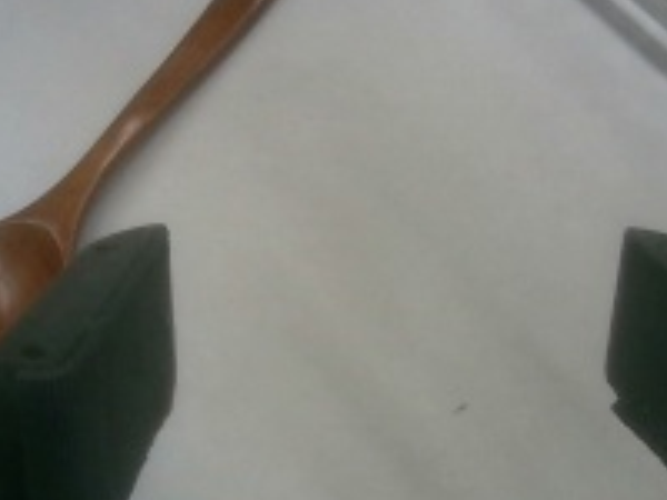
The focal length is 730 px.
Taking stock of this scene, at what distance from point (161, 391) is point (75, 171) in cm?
12.2

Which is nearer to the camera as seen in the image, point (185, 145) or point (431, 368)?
point (431, 368)

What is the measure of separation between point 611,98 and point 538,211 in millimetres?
43

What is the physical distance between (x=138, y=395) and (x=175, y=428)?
4.22 inches

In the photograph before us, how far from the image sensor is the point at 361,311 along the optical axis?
0.639ft

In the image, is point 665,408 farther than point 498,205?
No

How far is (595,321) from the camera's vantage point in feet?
0.631

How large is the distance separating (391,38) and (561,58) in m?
0.051

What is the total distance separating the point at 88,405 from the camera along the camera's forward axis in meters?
0.071

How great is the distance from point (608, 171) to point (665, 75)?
0.037 m

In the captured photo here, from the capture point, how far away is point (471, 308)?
0.194 metres

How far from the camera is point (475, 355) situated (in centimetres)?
19.1

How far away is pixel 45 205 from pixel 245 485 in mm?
92

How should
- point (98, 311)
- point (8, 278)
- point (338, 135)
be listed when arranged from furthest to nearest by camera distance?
1. point (338, 135)
2. point (8, 278)
3. point (98, 311)

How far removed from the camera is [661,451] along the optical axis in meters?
0.091

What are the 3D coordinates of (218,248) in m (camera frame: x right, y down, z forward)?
(-0.032, -0.001, 0.201)

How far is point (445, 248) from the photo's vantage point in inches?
7.84

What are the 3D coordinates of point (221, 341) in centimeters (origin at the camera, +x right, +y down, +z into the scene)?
(-3.0, 2.4, 19.3)

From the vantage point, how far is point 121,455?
0.081 meters

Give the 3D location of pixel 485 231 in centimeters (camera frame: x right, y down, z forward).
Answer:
(4.2, -0.5, 20.0)

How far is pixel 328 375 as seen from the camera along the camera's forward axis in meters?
0.190

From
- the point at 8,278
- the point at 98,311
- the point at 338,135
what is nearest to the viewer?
the point at 98,311
